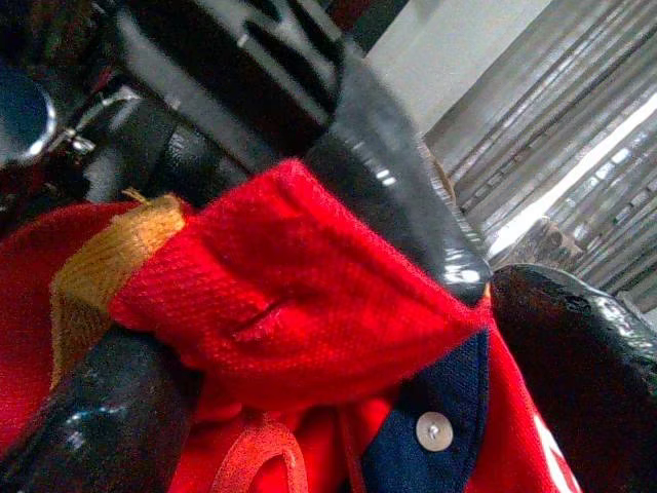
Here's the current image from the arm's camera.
Query: Does pixel 147,415 lie beyond 5 cm of the camera?
Options: No | Yes
Result: Yes
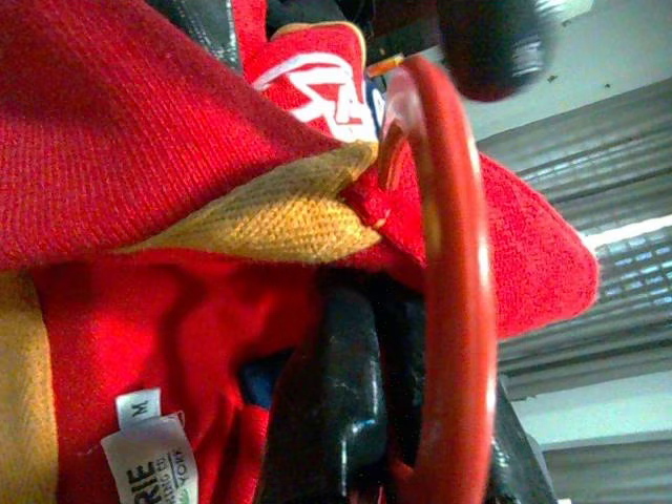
Query: Does pixel 74,195 lie beyond 5 cm of the camera?
Options: Yes | No
Result: Yes
